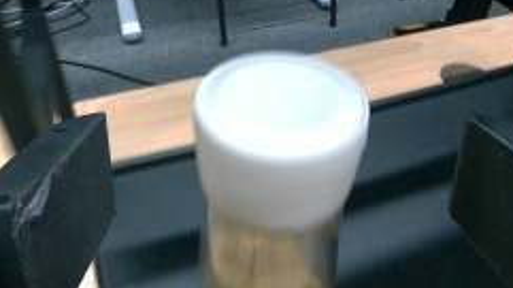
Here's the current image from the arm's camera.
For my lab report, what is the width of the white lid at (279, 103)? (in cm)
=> 5.0 centimetres
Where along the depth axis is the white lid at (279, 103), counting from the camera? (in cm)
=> 14.2 centimetres
